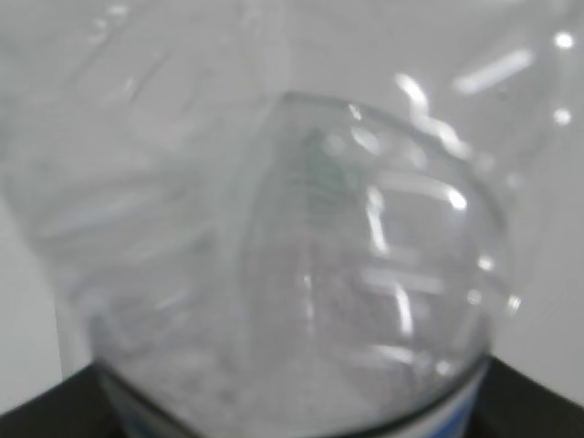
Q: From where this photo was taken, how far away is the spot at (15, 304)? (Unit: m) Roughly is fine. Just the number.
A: 0.38
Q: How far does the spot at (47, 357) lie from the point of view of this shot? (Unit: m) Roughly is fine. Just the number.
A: 0.40
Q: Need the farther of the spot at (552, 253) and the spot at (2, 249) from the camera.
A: spot at (2, 249)
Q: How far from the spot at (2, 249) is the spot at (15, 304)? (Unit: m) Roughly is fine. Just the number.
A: 0.05
